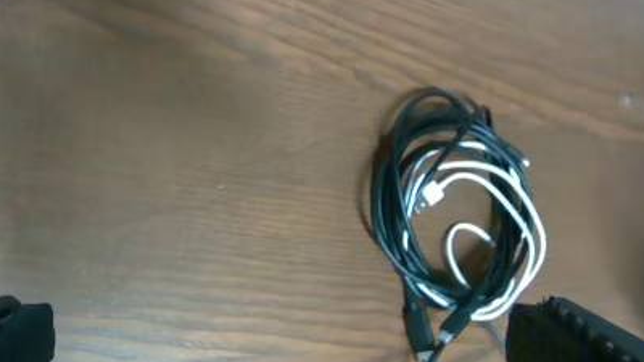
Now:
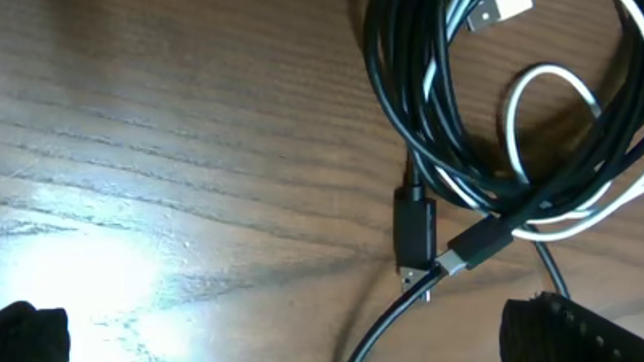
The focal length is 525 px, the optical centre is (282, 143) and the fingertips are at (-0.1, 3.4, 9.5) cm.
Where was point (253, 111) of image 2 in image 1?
[323, 275]
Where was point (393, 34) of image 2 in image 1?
[383, 220]
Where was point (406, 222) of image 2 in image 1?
[412, 324]
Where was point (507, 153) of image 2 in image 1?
[454, 274]
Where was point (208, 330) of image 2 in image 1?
out of view
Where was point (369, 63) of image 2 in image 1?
[375, 237]
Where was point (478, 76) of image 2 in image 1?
[426, 236]
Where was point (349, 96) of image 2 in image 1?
[369, 259]
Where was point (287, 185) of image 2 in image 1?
[346, 314]
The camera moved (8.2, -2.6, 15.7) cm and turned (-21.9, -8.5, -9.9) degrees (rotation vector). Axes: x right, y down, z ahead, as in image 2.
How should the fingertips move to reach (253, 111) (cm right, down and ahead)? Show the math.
In image 1: (323, 275)
Lens distortion: small
Without the rotation = (323, 275) rotated by (21.9, 8.5, 9.9) degrees = (395, 84)
Shift in x = 395 - 253 = 142 px
Pixels from centre = 395 - 282 = 113 px
Depth = (focal length * move right - pixels from centre * move ahead) / shift = (525 * 8.2 - 113 * 15.7) / 142 = (4305 - 1774.1) / 142 = 2530.9 / 142 = 17.8 cm
Right of the camera = (x - centre x) * depth / focal length = (253 - 282) * 17.8 / 525 = -1.0 cm
Down from the camera = (y - centre y) * depth / focal length = (111 - 143) * 17.8 / 525 = -1.1 cm
From the fingertips = (right, down, depth) - fingertips = (-1.0, -1.1, 17.8) - (-0.1, 3.4, 9.5) = (-0.9, -4.5, 8.3) cm
Would the fingertips close on that exact spot? no
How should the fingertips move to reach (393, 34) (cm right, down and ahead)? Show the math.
In image 1: (383, 220)
Lens distortion: small
Without the rotation = (383, 220) rotated by (21.9, 8.5, 9.9) degrees = (471, 41)
Shift in x = 471 - 393 = 78 px
Pixels from centre = 471 - 282 = 189 px
Depth = (focal length * move right - pixels from centre * move ahead) / shift = (525 * 8.2 - 189 * 15.7) / 78 = (4305 - 2967.3) / 78 = 1337.7 / 78 = 17.2 cm
Right of the camera = (x - centre x) * depth / focal length = (393 - 282) * 17.2 / 525 = 3.6 cm
Down from the camera = (y - centre y) * depth / focal length = (34 - 143) * 17.2 / 525 = -3.6 cm
From the fingertips = (right, down, depth) - fingertips = (3.6, -3.6, 17.2) - (-0.1, 3.4, 9.5) = (3.7, -7.0, 7.7) cm
Would the fingertips close on that exact spot? no
